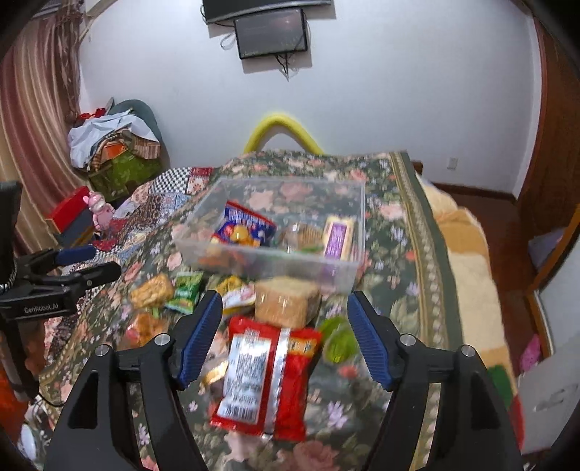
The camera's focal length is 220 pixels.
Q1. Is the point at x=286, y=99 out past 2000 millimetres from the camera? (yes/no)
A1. No.

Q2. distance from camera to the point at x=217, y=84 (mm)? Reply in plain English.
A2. Its depth is about 1123 millimetres.

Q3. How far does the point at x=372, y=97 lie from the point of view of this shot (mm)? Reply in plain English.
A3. 1058 millimetres, roughly.

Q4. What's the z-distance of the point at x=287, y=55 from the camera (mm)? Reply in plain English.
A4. About 962 millimetres from the camera.

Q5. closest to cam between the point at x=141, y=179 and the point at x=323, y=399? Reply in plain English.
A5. The point at x=323, y=399, I think.

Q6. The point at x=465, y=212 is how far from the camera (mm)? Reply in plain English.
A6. It's roughly 322 millimetres from the lens.

